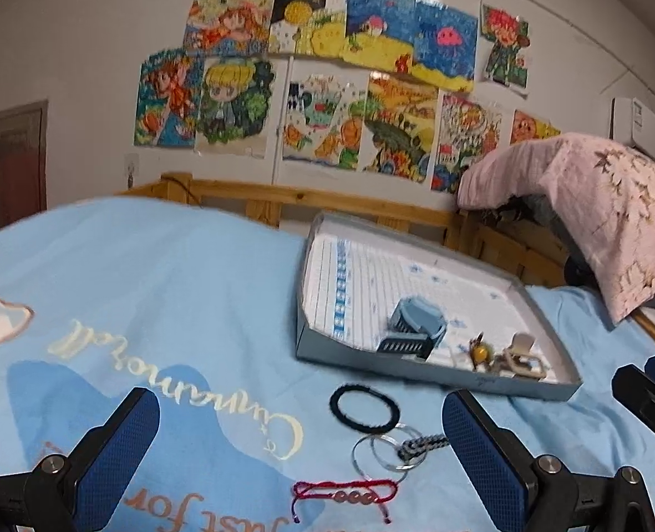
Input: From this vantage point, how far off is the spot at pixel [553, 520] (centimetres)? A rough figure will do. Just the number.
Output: 4
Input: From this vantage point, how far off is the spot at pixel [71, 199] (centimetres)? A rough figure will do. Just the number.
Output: 110
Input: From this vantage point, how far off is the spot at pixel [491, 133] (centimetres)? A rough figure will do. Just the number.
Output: 112
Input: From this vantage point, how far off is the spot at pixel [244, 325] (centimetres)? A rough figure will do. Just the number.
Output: 29
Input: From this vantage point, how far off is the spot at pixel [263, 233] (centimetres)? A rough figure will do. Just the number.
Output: 41
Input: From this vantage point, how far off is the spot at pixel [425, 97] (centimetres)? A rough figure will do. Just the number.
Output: 107
